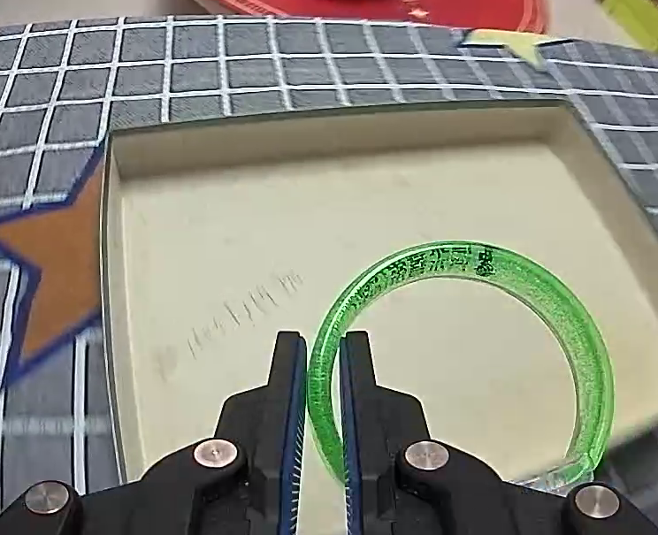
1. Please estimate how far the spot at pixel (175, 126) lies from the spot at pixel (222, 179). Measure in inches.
about 1.6in
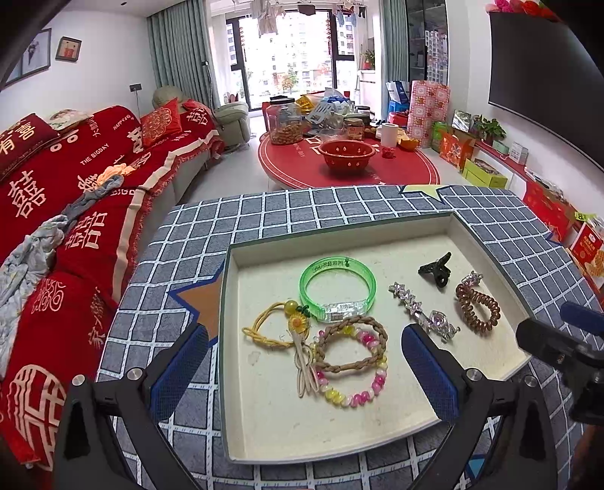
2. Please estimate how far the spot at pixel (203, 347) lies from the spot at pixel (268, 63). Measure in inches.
about 186.2in
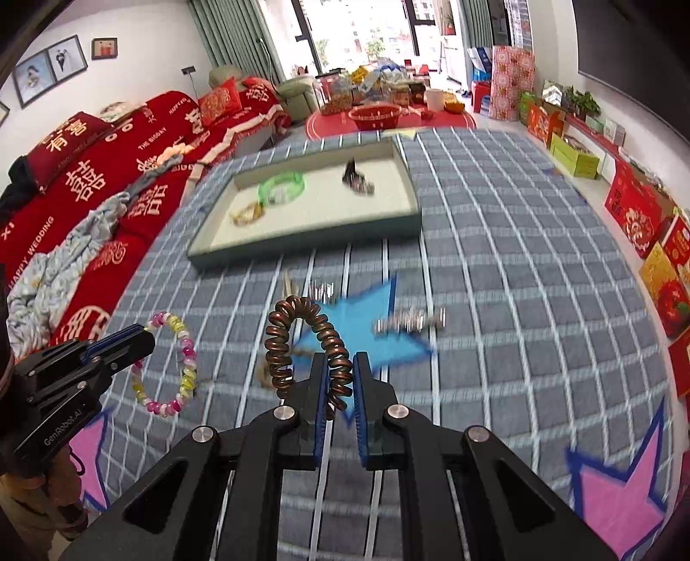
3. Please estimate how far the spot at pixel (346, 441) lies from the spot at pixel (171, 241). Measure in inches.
about 17.2in
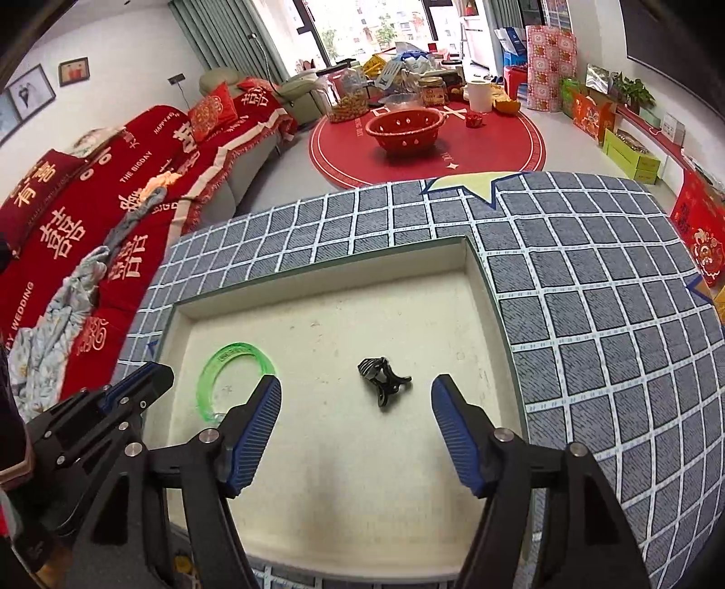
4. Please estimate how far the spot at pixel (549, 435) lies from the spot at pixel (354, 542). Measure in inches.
about 5.4in
